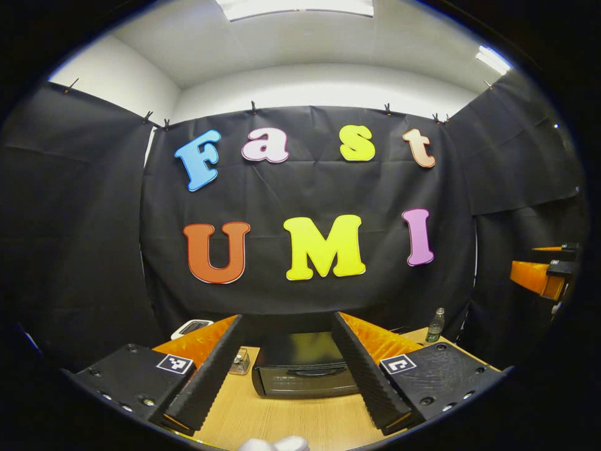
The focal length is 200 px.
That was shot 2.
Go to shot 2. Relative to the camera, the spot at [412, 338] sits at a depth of 59 centimetres.
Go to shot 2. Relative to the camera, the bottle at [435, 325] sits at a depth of 46 centimetres.
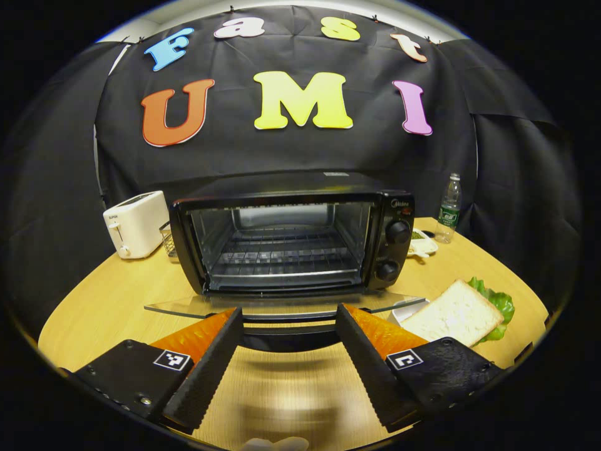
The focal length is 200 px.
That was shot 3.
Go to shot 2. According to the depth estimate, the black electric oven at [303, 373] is 31 centimetres from the camera.
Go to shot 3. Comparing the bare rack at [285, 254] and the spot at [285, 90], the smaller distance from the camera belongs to the bare rack at [285, 254].
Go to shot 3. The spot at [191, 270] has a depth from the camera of 24 centimetres.
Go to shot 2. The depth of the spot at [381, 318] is 72 centimetres.
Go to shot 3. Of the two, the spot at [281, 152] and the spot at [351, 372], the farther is the spot at [281, 152].
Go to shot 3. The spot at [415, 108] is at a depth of 54 centimetres.
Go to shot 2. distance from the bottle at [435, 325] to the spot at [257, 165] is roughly 99 centimetres
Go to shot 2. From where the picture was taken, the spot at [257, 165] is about 83 centimetres away.
